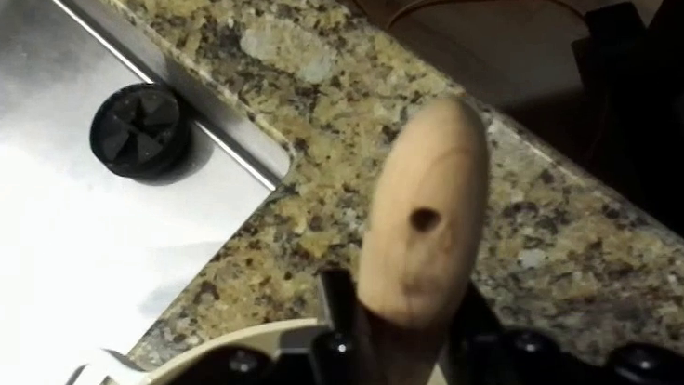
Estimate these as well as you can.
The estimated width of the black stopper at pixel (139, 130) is 3.4 in.
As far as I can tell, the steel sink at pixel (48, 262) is 23.3 in from the camera.
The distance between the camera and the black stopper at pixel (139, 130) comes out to 22.3 in.
